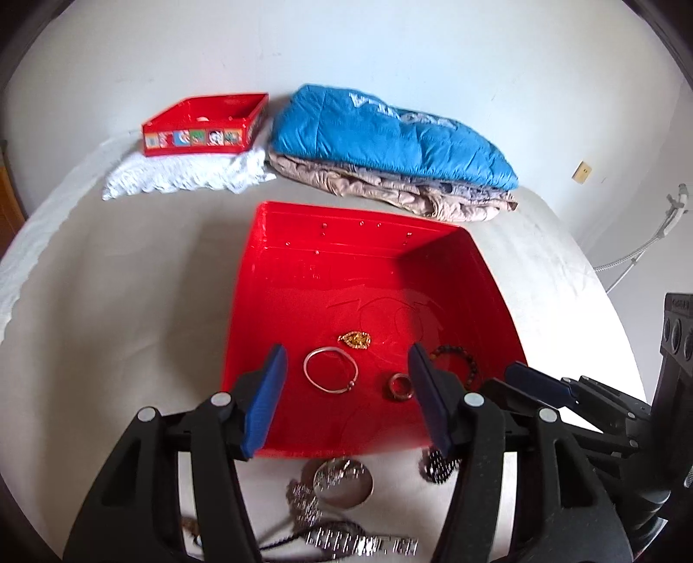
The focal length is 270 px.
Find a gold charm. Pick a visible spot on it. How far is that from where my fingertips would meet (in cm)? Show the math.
Where the fingertips would meet: at (347, 354), depth: about 13.1 cm
Gold charm: at (354, 339), depth: about 25.2 cm
Ahead = object depth - fingertip depth = 25.2 - 13.1 = 12.1 cm
Right of the fingertips: about 0.7 cm
Down from the fingertips: about 1.7 cm
Total distance = sqrt(ahead^2 + right^2 + down^2) = sqrt(12.1^2 + 0.7^2 + 1.7^2) = 12.2 cm
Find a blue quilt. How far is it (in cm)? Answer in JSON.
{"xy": [323, 124], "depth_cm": 37.1}
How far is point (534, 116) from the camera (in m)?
0.55
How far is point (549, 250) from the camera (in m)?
0.48
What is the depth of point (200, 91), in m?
0.47
